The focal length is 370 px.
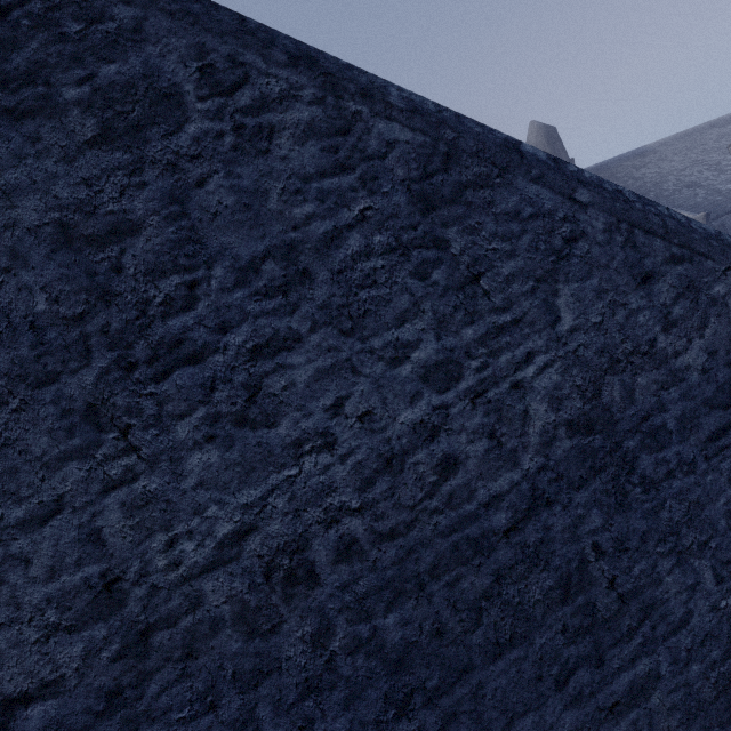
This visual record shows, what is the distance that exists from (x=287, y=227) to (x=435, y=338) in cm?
95

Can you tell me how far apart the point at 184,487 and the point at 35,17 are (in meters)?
2.28

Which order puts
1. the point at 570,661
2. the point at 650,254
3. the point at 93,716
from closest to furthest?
the point at 93,716, the point at 570,661, the point at 650,254

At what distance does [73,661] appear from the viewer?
1.57m

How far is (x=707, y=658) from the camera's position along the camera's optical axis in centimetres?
213

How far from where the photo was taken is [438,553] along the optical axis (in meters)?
1.88

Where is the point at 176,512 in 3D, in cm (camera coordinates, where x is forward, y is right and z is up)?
(166, -86, -67)

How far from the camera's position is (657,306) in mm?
2209

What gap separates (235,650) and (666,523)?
2.43 metres

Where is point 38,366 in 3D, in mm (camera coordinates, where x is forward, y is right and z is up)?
(1603, -1435, -3)

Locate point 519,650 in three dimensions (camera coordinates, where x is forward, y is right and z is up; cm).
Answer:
(193, 81, -151)

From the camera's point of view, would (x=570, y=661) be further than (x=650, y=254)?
No

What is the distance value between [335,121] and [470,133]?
2.56ft

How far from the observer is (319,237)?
1.86 meters

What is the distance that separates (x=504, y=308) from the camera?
2023 mm

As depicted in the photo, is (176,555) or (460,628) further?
(460,628)

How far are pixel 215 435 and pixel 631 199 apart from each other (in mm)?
2801

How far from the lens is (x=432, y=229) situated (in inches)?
77.9

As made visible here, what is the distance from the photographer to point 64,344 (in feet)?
5.33

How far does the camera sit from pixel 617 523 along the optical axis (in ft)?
6.83

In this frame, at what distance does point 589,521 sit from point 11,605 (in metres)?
2.79

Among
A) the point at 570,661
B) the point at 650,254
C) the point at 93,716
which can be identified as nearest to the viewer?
the point at 93,716

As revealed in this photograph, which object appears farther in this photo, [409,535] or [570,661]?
[570,661]
